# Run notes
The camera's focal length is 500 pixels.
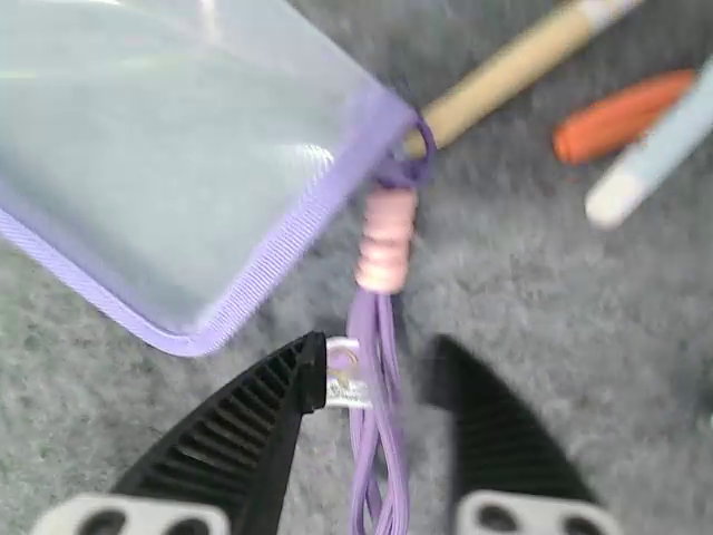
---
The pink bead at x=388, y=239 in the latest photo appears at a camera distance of 17 cm.
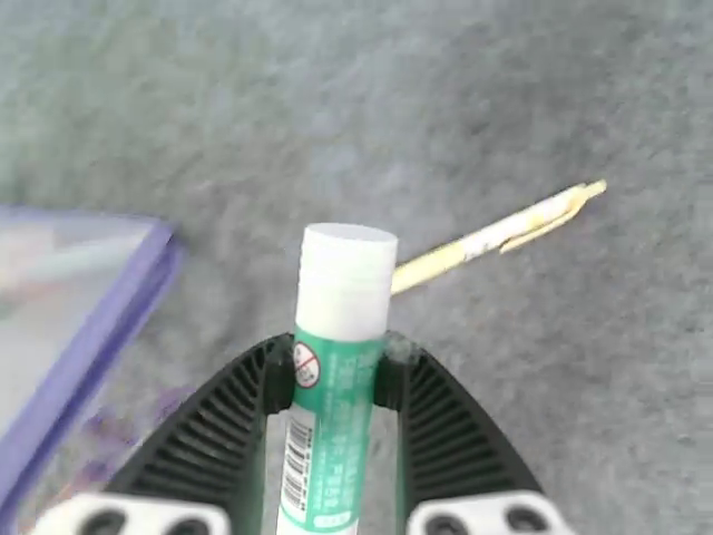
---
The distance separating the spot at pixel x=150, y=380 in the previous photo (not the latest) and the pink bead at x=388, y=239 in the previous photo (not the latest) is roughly 11 cm.
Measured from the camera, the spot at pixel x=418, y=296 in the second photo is 27 cm away.
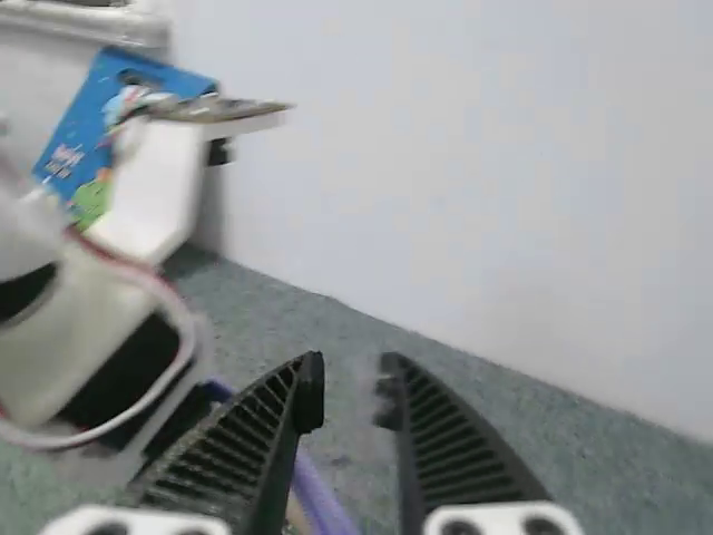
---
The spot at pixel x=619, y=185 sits 41 cm from the camera.
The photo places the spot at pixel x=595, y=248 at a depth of 44 cm.
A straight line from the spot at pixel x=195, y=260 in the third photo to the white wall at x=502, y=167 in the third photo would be 38 cm long.
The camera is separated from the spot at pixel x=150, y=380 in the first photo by 20 cm.
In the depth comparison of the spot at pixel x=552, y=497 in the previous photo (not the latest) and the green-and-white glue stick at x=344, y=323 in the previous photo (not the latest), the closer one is the green-and-white glue stick at x=344, y=323 in the previous photo (not the latest).
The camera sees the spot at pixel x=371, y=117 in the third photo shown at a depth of 50 cm.
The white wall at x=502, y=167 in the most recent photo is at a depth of 45 cm.
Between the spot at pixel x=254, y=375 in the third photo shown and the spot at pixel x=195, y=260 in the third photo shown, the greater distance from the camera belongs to the spot at pixel x=195, y=260 in the third photo shown.
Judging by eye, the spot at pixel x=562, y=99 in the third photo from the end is 16 cm from the camera.
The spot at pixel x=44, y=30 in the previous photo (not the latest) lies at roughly 26 cm from the camera.
